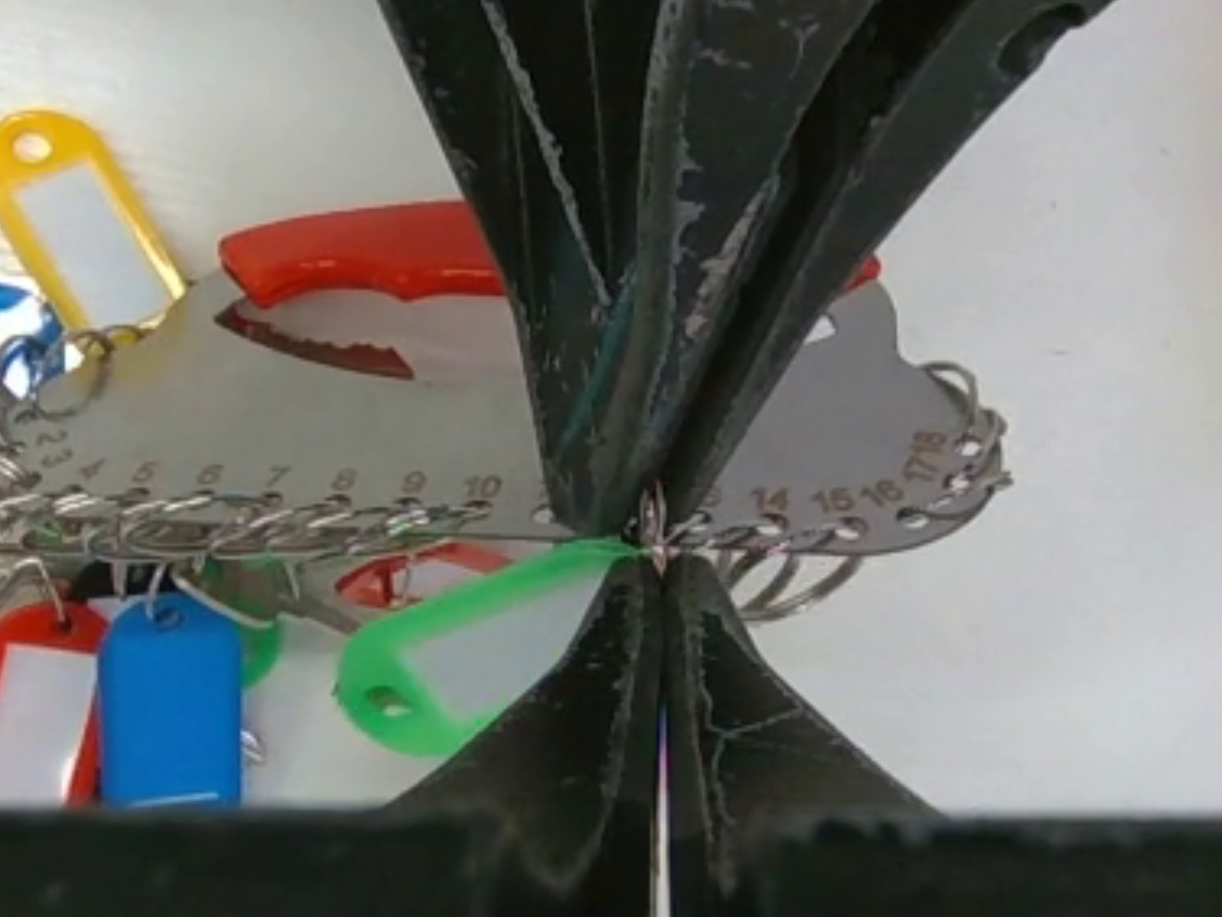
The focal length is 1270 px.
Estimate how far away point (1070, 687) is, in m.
0.310
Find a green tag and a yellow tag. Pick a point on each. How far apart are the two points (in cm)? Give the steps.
Green tag: at (398, 674), depth ≈ 15.2 cm
Yellow tag: at (66, 206), depth ≈ 21.8 cm
Gap in the image plane ≈ 9.9 cm
Depth gap = 21.8 - 15.2 = 6.6 cm
Distance = √(gap in the image plane² + depth gap²) = √(9.9² + 6.6²) = 11.9 cm
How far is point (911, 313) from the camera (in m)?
0.301
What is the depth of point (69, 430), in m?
0.192
